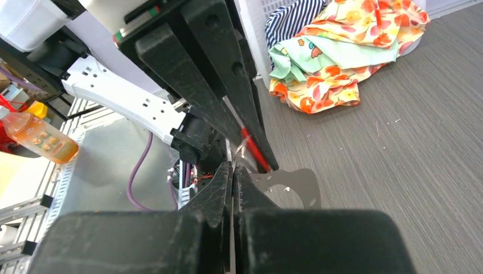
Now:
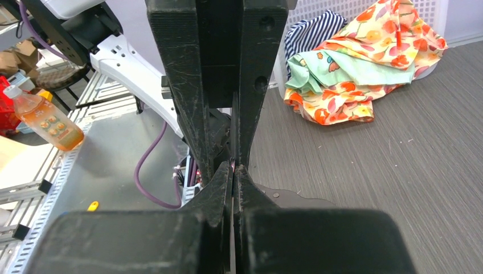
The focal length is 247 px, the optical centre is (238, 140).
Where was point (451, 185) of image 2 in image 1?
[439, 163]
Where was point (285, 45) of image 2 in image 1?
[266, 34]
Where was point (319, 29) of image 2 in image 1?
[298, 15]
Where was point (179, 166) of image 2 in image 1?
[172, 169]
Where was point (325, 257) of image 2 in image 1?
on the gripper
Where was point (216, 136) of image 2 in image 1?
[202, 136]
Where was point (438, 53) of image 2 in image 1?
[421, 27]
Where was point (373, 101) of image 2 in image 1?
[359, 84]
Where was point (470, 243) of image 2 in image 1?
[458, 219]
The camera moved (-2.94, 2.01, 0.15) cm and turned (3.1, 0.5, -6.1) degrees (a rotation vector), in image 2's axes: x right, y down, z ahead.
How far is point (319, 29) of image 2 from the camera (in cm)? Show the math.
Same point in image 1: (298, 15)
Lens distortion: small
With the camera's turn undone = (298, 15) rotated by (-3.1, -0.5, 6.1) degrees = (306, 38)
Disparity in x = 306 − 319 = -13 px
Pixels from centre = 306 − 238 = 68 px
Depth = (focal length × move right − pixels from centre × move ahead) ÷ disparity = (247 × (-2.94) − 68 × 0.15) ÷ (-13) = (-726.18 − 10.2) ÷ (-13) = -736.38 ÷ (-13) = 56.6 cm
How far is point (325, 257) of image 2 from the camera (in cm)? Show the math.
Same point in image 1: it moves with the camera, so can't triangulate
Estimated depth ≈ 3.0 cm
